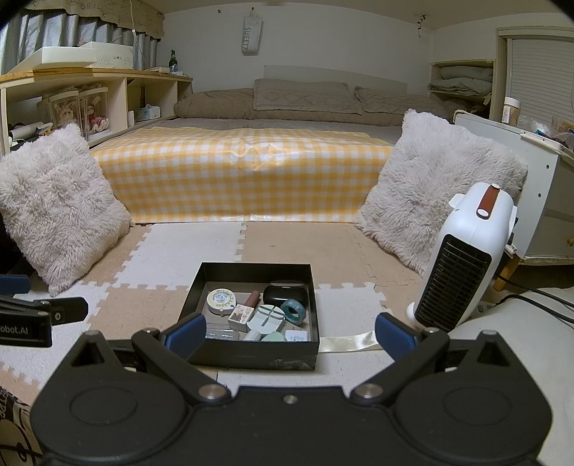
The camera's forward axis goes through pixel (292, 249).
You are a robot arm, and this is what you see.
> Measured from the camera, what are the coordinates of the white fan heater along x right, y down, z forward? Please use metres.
0.217, 0.023, 0.301
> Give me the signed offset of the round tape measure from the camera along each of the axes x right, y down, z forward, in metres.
-0.126, 0.092, 0.452
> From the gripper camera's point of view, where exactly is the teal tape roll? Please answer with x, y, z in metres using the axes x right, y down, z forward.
0.000, 0.106, 0.443
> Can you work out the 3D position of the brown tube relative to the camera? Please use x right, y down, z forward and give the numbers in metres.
-0.071, 0.089, 0.462
